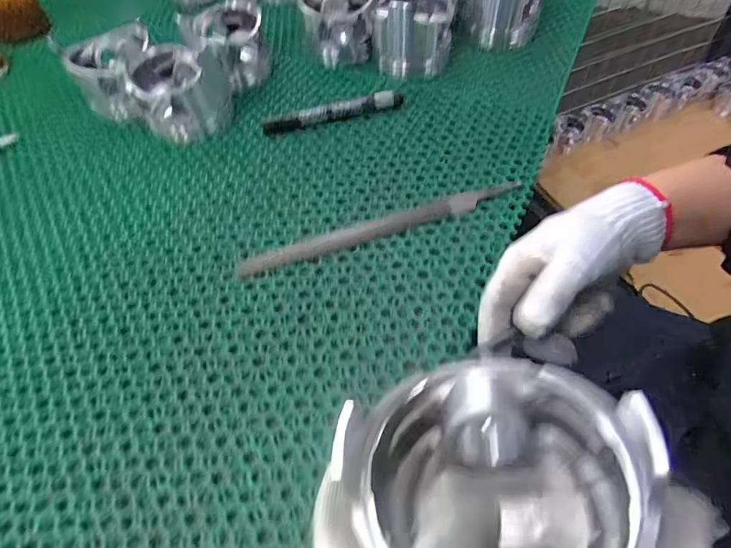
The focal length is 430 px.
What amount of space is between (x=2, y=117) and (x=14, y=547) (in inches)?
17.24

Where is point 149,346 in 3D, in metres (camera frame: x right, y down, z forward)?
(-0.154, 0.052, 0.307)

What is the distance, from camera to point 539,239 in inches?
11.34

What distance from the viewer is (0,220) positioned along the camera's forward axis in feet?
1.249

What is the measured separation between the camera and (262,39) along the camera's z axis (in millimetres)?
528

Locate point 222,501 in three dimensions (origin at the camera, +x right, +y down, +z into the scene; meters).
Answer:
(-0.082, 0.132, 0.249)

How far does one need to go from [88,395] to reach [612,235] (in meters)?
0.355

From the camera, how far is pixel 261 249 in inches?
13.75

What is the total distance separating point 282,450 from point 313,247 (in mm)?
153

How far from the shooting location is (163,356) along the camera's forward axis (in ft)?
0.992

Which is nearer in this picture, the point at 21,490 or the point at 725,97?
the point at 21,490

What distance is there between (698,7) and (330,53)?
3.300ft

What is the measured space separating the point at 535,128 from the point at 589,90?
0.780 metres

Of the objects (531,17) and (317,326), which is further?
(531,17)

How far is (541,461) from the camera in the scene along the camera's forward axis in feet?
0.547

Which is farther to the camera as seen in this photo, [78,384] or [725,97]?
[725,97]

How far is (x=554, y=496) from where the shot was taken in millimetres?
158

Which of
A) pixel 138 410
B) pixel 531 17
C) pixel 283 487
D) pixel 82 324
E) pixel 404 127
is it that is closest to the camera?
pixel 283 487

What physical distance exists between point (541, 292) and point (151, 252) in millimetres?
299

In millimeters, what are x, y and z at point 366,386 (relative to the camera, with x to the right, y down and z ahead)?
(0, 74, 282)

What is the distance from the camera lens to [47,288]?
1.120 ft

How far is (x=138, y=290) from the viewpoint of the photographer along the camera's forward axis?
0.335 meters

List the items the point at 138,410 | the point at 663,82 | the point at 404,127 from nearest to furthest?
the point at 138,410, the point at 404,127, the point at 663,82
